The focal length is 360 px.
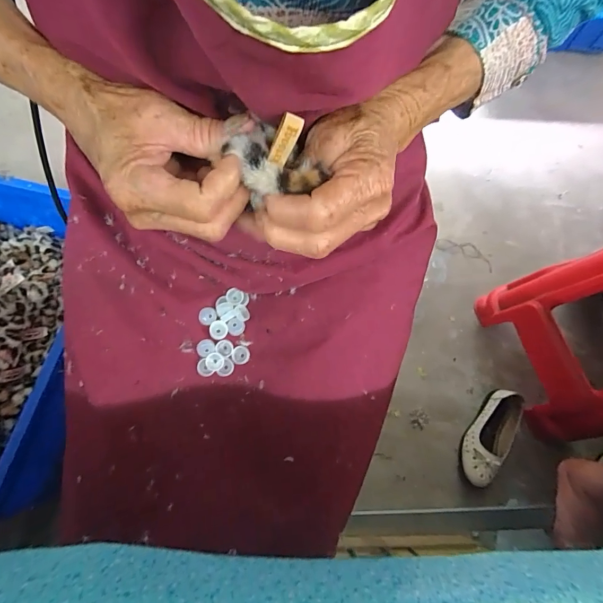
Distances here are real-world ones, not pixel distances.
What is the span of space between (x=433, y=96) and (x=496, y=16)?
63 millimetres

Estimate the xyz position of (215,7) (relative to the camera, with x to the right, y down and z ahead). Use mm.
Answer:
(-29, -99, 120)

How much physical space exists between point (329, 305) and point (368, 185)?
0.447ft

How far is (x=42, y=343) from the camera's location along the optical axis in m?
0.722

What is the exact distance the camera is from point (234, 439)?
31.8cm

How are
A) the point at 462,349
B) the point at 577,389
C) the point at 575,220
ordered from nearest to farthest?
the point at 577,389
the point at 462,349
the point at 575,220

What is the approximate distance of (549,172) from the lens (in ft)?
3.912

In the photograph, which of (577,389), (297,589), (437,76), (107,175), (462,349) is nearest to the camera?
(297,589)

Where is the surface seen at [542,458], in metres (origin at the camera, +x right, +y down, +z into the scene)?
(0.589, 0.385, 0.910)

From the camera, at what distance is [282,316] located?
13.06 inches

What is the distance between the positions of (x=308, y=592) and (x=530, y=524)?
90.8cm

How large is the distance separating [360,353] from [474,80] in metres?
0.222

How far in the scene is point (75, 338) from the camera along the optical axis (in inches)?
11.56

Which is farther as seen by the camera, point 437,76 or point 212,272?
point 212,272

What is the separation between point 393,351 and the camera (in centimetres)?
35.3

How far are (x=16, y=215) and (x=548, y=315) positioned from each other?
4.073ft

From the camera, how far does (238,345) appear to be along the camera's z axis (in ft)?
1.110

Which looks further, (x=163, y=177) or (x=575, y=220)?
(x=575, y=220)

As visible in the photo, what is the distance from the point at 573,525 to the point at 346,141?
86.3cm

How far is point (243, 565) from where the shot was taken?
0.159m

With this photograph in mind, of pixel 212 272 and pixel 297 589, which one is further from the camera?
pixel 212 272

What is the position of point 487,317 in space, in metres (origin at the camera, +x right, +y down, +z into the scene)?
(0.489, 0.043, 0.973)

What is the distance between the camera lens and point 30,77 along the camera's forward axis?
216 mm
